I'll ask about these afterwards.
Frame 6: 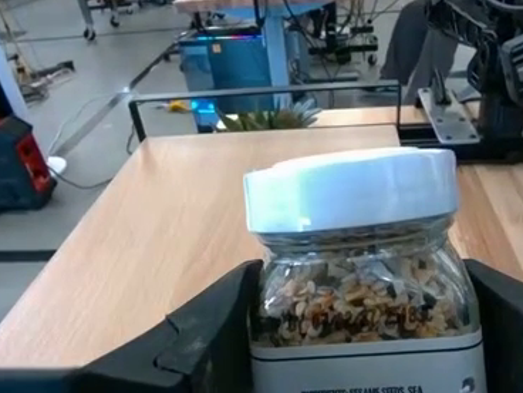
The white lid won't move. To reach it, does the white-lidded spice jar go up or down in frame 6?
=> up
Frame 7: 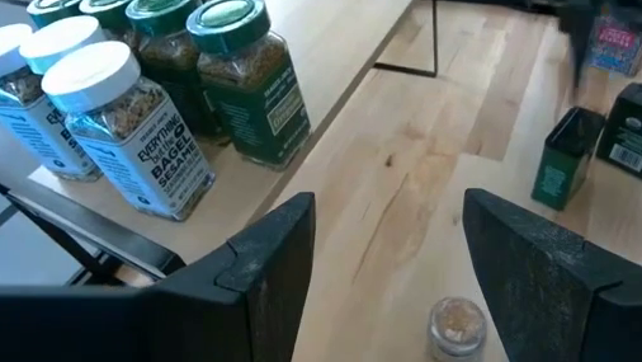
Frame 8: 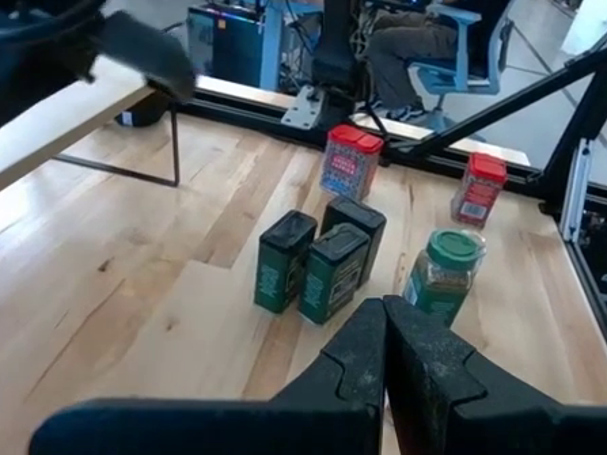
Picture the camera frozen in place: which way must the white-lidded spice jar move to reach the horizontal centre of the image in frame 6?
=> left
